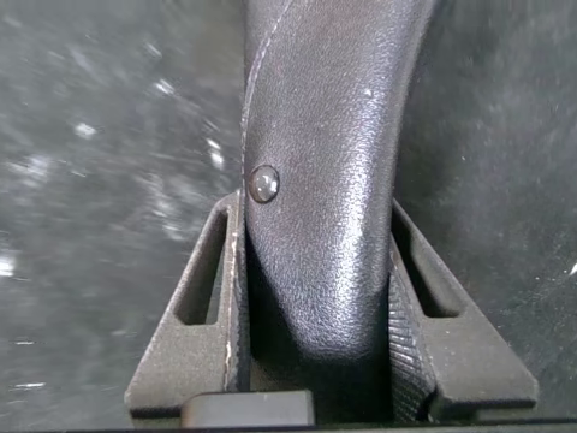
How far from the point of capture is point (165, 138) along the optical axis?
0.157 m

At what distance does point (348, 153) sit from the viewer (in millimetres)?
90

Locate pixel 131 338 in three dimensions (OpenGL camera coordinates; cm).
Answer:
(-6.3, -4.9, -15.2)

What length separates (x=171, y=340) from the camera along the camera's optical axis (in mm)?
74

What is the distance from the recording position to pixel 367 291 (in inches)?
3.40

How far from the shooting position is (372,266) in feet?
0.286

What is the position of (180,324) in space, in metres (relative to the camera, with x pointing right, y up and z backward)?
(-0.022, -0.022, -0.077)

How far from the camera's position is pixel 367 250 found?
0.286ft

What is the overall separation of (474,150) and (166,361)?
13.7 cm

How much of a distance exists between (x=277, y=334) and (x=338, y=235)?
2.9 cm

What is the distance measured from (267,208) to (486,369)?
2.25 inches

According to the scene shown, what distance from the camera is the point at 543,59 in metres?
0.156

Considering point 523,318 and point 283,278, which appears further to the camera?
point 523,318

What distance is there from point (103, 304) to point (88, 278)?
1.3 centimetres

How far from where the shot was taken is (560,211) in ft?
0.497

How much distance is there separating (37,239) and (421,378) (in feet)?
0.509

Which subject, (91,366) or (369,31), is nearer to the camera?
(369,31)

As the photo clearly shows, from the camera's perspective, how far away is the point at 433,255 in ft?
0.304

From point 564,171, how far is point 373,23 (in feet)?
0.361

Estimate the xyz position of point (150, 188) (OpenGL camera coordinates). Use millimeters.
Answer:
(-56, 12, -156)
